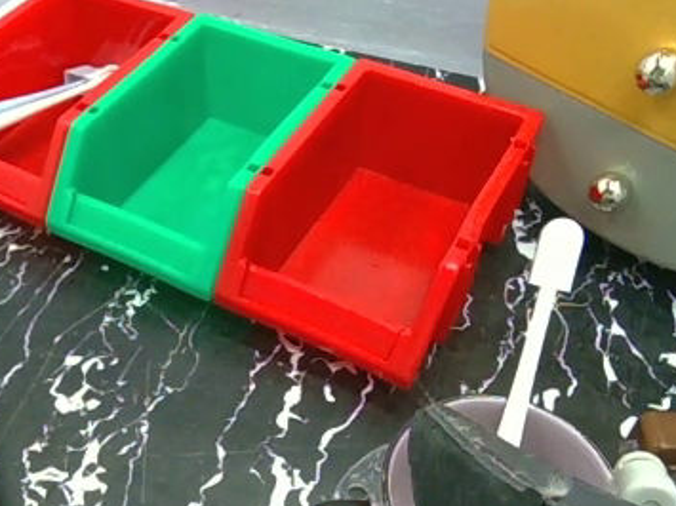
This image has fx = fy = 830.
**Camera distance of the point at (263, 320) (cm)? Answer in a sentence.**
The distance from the camera to the point at (263, 320) is 45.0 cm.

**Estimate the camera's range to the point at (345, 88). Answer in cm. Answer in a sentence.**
The distance between the lens and the point at (345, 88) is 51.3 cm.

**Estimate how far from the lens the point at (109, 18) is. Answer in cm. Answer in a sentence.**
Relative to the camera, the point at (109, 18) sits at a depth of 59.6 cm.

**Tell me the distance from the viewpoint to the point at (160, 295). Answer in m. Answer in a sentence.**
The camera is separated from the point at (160, 295) by 0.493 m.

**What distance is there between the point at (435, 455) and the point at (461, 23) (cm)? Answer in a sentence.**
Measured point to point, the point at (435, 455) and the point at (461, 23) are 57.6 cm apart.

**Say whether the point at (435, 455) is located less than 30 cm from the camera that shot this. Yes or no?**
Yes.

